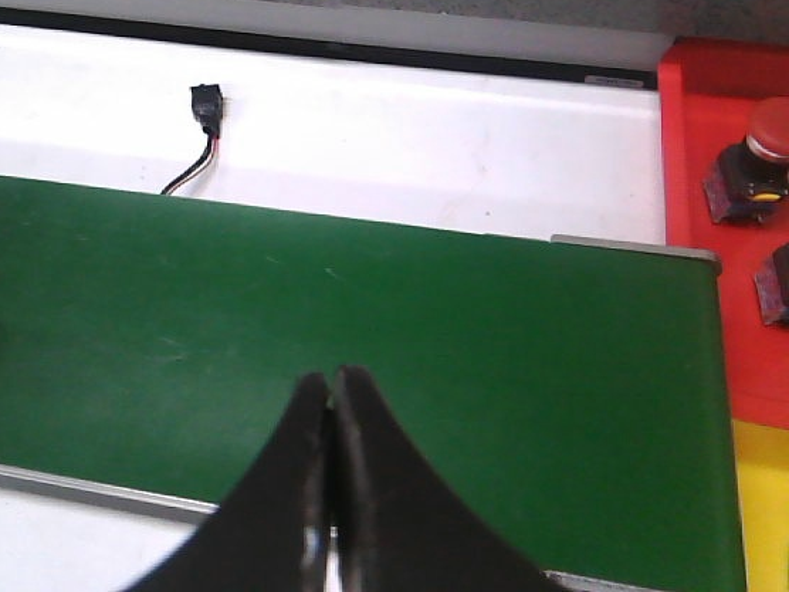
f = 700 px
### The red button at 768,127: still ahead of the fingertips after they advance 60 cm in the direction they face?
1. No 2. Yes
1

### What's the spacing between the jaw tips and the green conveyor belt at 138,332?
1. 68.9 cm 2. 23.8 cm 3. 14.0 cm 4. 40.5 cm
2

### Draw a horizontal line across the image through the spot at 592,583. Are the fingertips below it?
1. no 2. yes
1

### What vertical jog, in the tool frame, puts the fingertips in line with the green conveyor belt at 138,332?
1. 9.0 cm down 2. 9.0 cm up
1

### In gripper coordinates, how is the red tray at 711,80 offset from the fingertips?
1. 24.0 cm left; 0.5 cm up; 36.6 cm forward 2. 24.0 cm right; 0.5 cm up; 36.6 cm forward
2

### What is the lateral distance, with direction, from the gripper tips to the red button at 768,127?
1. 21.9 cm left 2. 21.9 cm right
2

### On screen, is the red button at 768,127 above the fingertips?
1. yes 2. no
1

